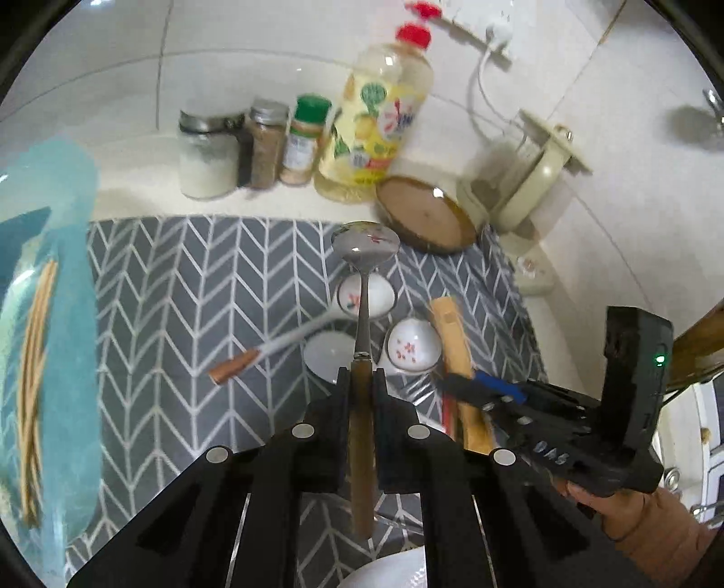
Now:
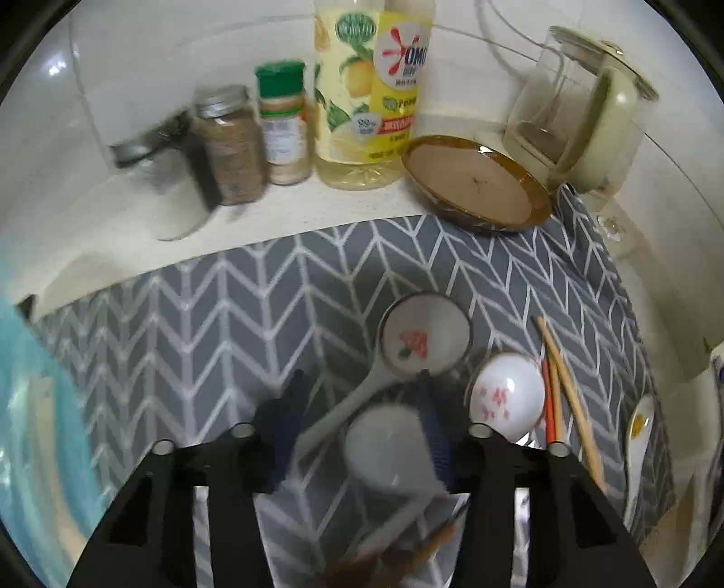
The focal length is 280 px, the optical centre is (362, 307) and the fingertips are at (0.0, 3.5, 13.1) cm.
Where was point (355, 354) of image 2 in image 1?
[319, 300]
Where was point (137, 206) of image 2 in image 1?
[181, 165]
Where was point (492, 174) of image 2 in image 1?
[438, 211]
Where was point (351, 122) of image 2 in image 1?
[349, 155]
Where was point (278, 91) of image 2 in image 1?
[307, 118]
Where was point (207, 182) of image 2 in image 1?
[245, 167]
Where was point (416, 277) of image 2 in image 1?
[366, 264]
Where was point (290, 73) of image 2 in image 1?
[320, 109]
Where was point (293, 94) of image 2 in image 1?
[316, 123]
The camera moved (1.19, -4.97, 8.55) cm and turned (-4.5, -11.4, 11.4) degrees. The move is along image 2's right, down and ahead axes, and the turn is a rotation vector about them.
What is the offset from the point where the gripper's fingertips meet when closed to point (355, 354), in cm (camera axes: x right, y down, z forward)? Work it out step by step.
Match in image 1: (319, 300)
Lens distortion: small
With the camera's turn undone = (319, 300) rotated by (4.5, 11.4, -11.4) degrees = (372, 281)
Shift in y = 281 - 354 = -73 px
Pixels from centre = 281 - 307 = -26 px
Depth = (focal length · move down - pixels from centre · move ahead) / shift = (280 · (-4.97) - (-26) · 8.55) / (-73) = (-1391.6 - (-222.3)) / (-73) = -1169.3 / (-73) = 16.0 cm
Right of the camera = (x - centre x) · depth / focal length = (355 - 362) · 16.0 / 280 = -0.4 cm
Down from the camera = (y - centre y) · depth / focal length = (354 - 307) · 16.0 / 280 = 2.7 cm
From the fingertips = (right, down, depth) - fingertips = (-0.4, 2.7, 16.0) - (0.0, 3.5, 13.1) = (-0.4, -0.8, 2.9) cm
Would the fingertips close on that exact spot? no
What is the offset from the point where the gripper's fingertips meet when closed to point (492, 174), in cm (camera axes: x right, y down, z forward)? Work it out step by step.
Match in image 1: (438, 211)
Lens distortion: too large to triangulate
Depth by eye ≈ 23.9 cm
Right of the camera ≈ 13.2 cm
Down from the camera ≈ -13.5 cm
From the fingertips = (right, down, depth) - fingertips = (13.2, -13.5, 23.9) - (0.0, 3.5, 13.1) = (13.2, -17.0, 10.8) cm
Would the fingertips close on that exact spot? no
